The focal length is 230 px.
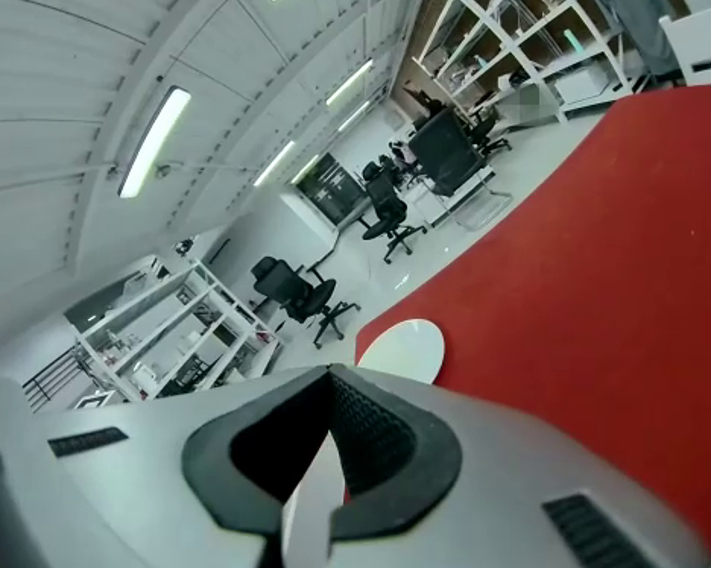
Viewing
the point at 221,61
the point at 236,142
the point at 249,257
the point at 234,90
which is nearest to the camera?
the point at 221,61

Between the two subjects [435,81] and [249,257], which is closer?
[435,81]

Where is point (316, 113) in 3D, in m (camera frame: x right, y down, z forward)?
(-0.770, -3.579, 4.012)

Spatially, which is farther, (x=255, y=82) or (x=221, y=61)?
(x=255, y=82)

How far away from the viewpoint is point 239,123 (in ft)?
8.389

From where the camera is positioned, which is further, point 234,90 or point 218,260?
point 218,260

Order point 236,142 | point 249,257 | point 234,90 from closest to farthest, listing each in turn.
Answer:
point 234,90 < point 236,142 < point 249,257

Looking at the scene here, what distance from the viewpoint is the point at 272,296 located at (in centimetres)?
246.4

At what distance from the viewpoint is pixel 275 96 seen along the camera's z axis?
241.8 centimetres

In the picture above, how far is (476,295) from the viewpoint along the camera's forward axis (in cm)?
31.9

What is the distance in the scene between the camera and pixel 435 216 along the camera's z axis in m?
2.486

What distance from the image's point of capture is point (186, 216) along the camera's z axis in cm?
316.4

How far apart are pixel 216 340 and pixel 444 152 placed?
5868 mm

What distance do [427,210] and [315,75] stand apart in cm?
308.5

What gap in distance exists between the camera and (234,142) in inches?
105.03

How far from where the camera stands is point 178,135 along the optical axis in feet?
6.130

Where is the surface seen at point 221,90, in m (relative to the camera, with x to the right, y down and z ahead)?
(-1.493, -2.156, 1.796)

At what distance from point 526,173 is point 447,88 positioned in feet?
8.654

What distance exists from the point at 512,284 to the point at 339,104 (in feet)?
18.098

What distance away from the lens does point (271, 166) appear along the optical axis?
4025mm

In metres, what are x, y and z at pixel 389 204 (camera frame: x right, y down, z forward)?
(0.419, -0.945, 2.636)

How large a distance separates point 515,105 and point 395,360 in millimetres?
3958

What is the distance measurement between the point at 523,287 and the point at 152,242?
4492 mm
